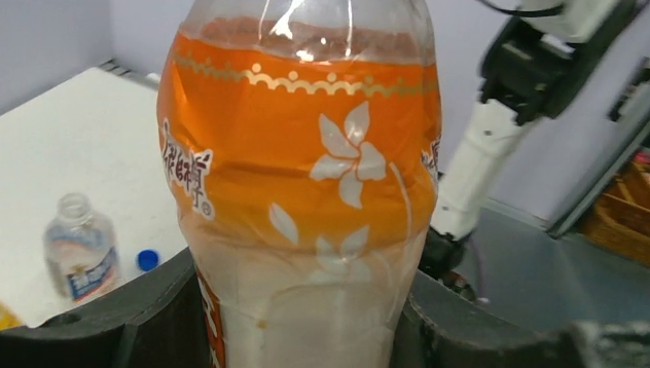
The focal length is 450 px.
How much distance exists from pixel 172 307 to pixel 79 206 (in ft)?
1.347

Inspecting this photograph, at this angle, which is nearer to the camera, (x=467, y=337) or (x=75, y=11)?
(x=467, y=337)

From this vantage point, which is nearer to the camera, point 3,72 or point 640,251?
point 3,72

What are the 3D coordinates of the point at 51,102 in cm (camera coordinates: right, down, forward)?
(-52.5, -15.7, 83.5)

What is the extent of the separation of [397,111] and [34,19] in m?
0.926

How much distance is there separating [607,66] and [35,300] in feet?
3.091

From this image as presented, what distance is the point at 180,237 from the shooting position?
67.0 centimetres

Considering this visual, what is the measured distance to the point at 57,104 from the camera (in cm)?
83.5

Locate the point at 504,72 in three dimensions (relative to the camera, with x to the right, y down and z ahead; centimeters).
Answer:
(18.5, -11.5, 46.3)

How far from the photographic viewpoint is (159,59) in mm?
993

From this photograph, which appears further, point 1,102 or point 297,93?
point 1,102

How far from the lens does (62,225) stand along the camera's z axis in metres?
0.430

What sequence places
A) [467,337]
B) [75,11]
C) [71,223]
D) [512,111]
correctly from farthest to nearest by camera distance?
[75,11] → [512,111] → [71,223] → [467,337]

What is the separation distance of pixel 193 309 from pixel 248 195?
49 millimetres

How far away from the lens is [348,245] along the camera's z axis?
2.74 inches

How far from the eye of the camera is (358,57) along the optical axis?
65mm

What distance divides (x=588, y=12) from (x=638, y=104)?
18.35 inches

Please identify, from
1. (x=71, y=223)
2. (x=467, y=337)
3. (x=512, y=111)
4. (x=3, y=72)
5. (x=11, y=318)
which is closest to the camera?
(x=467, y=337)

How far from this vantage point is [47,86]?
0.864 metres

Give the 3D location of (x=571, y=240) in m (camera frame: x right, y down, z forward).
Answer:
(0.493, 0.112, 0.899)

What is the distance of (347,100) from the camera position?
0.212ft

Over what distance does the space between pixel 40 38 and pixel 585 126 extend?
1.010m

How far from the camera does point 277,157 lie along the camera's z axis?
2.55 inches
